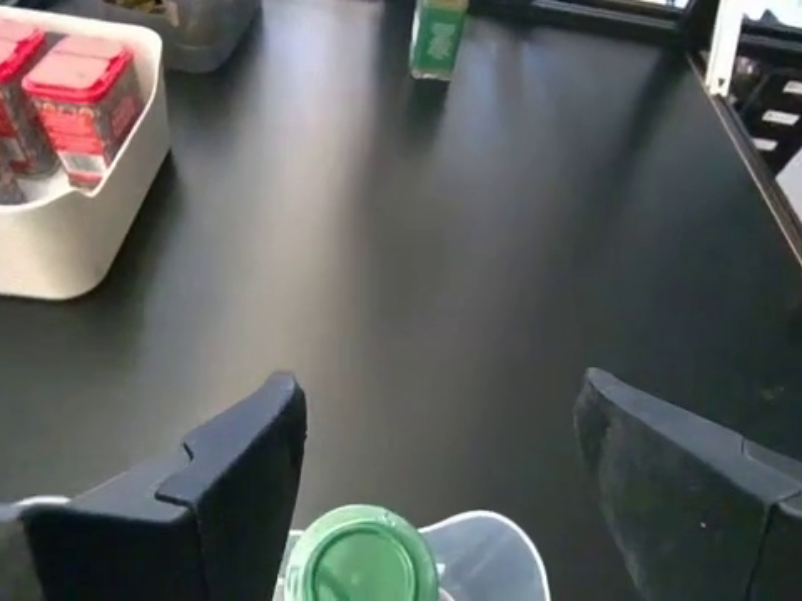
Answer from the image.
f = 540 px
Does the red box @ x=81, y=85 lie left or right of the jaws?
left
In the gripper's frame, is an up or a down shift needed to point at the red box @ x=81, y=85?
up
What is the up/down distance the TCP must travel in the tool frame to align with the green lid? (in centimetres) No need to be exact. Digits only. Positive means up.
-7
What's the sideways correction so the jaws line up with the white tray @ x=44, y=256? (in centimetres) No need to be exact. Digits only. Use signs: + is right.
-20
